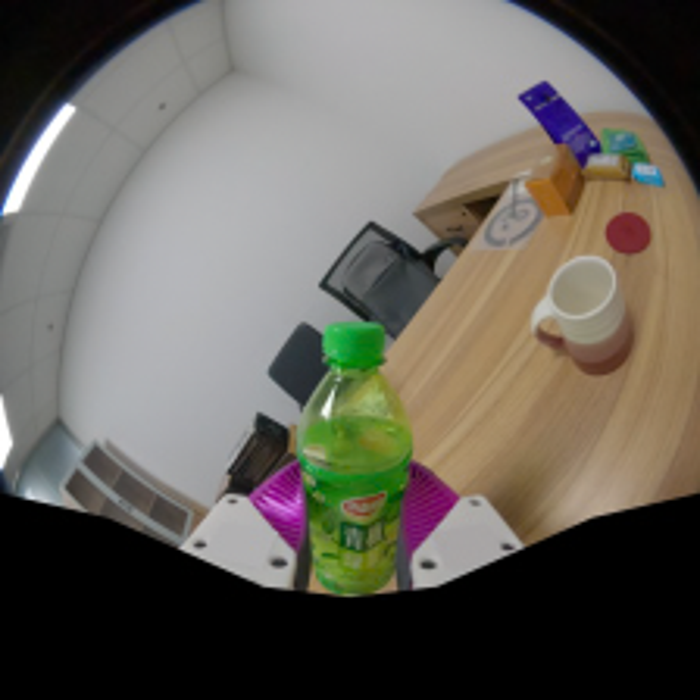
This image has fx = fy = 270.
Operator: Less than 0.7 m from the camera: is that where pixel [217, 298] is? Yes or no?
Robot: no
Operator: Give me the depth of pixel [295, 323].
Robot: 1.62 m
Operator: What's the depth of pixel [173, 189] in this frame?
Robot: 1.24 m
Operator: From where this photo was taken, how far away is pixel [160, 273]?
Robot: 1.39 m
